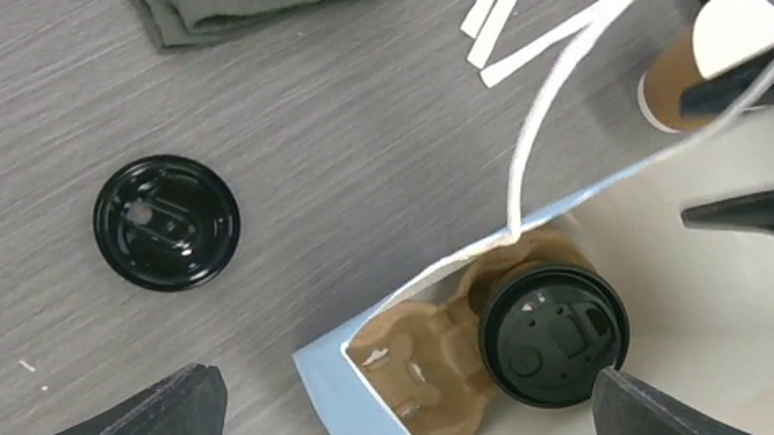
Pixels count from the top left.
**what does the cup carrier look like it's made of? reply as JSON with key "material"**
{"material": "molded paper pulp"}

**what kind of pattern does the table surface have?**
It has a streaky grey wood-grain look.

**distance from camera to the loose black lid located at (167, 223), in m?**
It's roughly 0.427m from the lens.

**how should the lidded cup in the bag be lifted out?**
Keep it upright, grip gently

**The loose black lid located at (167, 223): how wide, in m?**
Roughly 0.088m.

